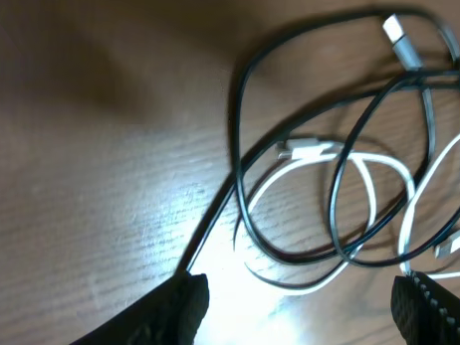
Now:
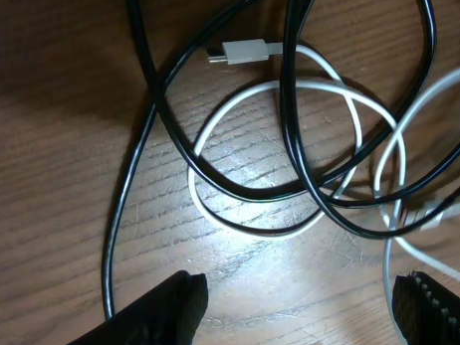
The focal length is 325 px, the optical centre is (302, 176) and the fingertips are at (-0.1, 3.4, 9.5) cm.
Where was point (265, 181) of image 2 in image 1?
[302, 246]
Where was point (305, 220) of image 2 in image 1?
[328, 273]
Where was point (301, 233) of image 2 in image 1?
[323, 286]
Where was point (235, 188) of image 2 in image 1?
[277, 252]
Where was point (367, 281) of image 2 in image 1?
[369, 331]
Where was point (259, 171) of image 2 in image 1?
[299, 238]
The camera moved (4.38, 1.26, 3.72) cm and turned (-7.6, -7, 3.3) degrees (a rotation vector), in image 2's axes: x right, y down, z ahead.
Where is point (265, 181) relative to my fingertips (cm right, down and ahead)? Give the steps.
In image 1: (302, 246)
Lens distortion: small
With the camera's turn undone = (302, 246) rotated by (7.6, 7, -3.3) degrees = (344, 201)
Shift in x = 344 - 265 = 79 px
Pixels from centre = 344 - 302 = 42 px
Depth = (focal length * move right - pixels from centre * move ahead) / shift = (325 * 4.38 - 42 * 3.72) / 79 = (1423.5 - 156.24) / 79 = 1267.26 / 79 = 16.0 cm
Right of the camera = (x - centre x) * depth / focal length = (265 - 302) * 16.0 / 325 = -1.8 cm
Down from the camera = (y - centre y) * depth / focal length = (181 - 176) * 16.0 / 325 = 0.2 cm
From the fingertips = (right, down, depth) - fingertips = (-1.8, 0.2, 16.0) - (-0.1, 3.4, 9.5) = (-1.7, -3.2, 6.5) cm
Would the fingertips close on that exact spot? no
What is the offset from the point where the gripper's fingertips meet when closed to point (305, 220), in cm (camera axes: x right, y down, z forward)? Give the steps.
In image 1: (328, 273)
Lens distortion: small
With the camera's turn undone = (328, 273) rotated by (7.6, 7, -3.3) degrees = (371, 226)
Shift in x = 371 - 305 = 66 px
Pixels from centre = 371 - 302 = 69 px
Depth = (focal length * move right - pixels from centre * move ahead) / shift = (325 * 4.38 - 69 * 3.72) / 66 = (1423.5 - 256.68) / 66 = 1166.82 / 66 = 17.7 cm
Right of the camera = (x - centre x) * depth / focal length = (305 - 302) * 17.7 / 325 = 0.2 cm
Down from the camera = (y - centre y) * depth / focal length = (220 - 176) * 17.7 / 325 = 2.4 cm
From the fingertips = (right, down, depth) - fingertips = (0.2, 2.4, 17.7) - (-0.1, 3.4, 9.5) = (0.3, -1.0, 8.2) cm
Would the fingertips close on that exact spot? no
